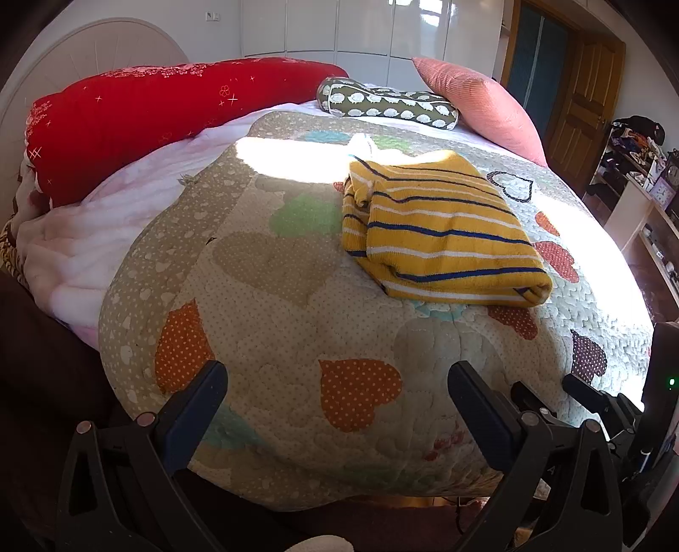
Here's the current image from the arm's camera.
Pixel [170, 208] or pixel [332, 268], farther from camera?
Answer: Pixel [170, 208]
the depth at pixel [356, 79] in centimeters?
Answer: 161.9 centimeters
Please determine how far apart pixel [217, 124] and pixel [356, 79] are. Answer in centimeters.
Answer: 171.2 centimeters
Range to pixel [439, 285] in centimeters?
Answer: 20.5 centimeters
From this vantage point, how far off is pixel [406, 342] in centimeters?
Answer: 18.9 centimeters
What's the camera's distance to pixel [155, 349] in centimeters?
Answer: 16.8 centimeters
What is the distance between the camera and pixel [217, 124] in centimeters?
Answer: 53.7 centimeters
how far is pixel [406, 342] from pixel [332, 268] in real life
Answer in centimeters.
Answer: 9.5 centimeters
